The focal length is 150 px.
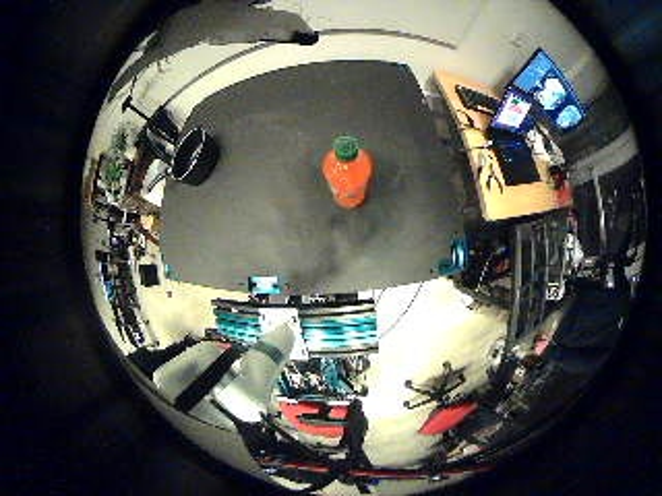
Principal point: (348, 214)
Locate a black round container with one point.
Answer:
[195, 153]

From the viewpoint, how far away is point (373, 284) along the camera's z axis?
35.4 cm

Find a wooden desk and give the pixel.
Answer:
[509, 201]

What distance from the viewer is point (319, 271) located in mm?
354

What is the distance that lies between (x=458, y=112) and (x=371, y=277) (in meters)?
0.695

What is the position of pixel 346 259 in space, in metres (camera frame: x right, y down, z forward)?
(-0.032, 0.108, 0.363)

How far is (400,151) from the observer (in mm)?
425

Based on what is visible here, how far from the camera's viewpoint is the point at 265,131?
0.424 meters

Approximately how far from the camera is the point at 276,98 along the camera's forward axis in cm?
45.6

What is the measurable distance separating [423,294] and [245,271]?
4.079 ft

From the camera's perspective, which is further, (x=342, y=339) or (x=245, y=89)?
(x=245, y=89)

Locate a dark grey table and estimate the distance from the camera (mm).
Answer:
(269, 207), 379 mm

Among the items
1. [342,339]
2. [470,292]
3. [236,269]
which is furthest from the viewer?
[470,292]

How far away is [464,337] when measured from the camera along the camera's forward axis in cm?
104.8

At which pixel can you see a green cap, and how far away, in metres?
(346,149), 0.175 metres

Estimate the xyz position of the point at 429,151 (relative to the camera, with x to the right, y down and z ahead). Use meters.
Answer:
(0.209, -0.188, 0.432)

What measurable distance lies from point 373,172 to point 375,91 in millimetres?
337

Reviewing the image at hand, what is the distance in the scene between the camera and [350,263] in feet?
1.187

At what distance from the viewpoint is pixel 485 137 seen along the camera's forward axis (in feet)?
1.615

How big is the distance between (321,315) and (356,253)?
24.5 cm

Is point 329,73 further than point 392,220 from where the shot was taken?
Yes
